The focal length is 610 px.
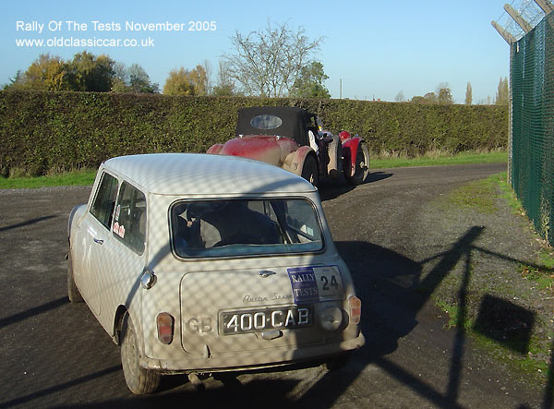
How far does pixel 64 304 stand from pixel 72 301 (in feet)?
0.29

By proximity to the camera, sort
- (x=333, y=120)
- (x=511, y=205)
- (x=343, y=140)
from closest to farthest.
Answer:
(x=511, y=205), (x=343, y=140), (x=333, y=120)

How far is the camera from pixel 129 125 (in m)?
19.1

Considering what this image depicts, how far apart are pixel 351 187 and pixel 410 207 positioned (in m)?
3.89

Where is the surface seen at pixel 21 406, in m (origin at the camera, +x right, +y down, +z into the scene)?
(-1.73, 1.37, 4.13)

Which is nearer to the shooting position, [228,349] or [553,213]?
[228,349]

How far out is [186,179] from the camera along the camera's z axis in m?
4.60

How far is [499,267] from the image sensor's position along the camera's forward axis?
755 centimetres

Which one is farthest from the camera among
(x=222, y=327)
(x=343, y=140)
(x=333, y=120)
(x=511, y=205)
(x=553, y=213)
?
(x=333, y=120)

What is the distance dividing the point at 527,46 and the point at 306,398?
8.28 meters

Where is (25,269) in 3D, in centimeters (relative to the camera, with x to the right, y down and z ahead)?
(-322, 83, 780)

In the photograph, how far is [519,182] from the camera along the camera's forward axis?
12.0m

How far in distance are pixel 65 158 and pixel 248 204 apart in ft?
48.0

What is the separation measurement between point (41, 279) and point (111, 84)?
1666 inches

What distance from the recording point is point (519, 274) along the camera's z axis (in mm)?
7156

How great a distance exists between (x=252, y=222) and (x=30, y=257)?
4.86 m

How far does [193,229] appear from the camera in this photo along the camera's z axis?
14.7ft

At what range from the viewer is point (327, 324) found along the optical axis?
431 cm

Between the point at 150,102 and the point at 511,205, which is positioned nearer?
the point at 511,205

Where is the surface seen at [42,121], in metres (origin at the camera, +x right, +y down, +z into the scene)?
(-6.74, -2.38, 17.50)

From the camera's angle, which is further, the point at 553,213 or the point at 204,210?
the point at 553,213

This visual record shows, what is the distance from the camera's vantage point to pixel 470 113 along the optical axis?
93.0ft

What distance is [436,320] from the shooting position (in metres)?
6.12
